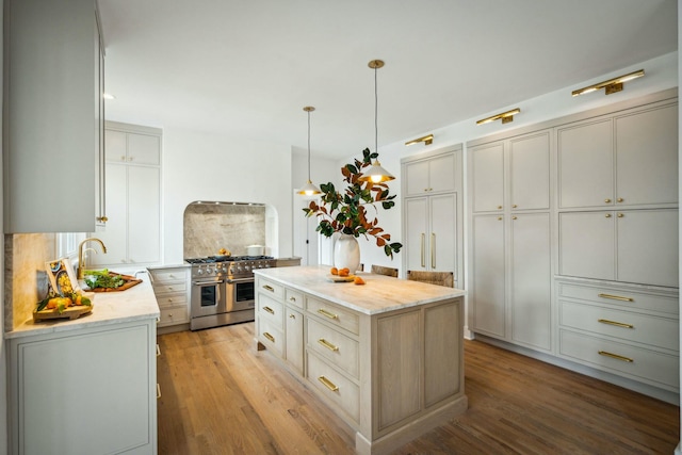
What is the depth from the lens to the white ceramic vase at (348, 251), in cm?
288.1
